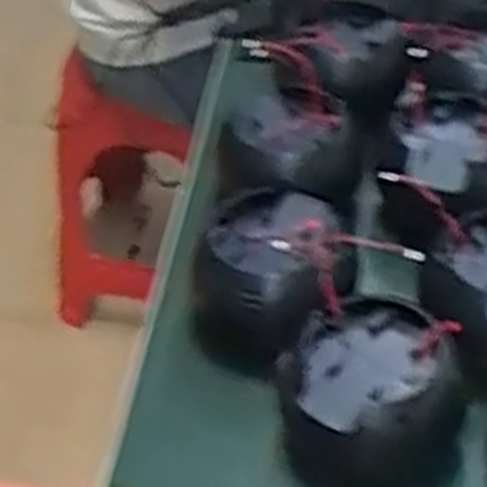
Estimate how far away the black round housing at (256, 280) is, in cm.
90.3
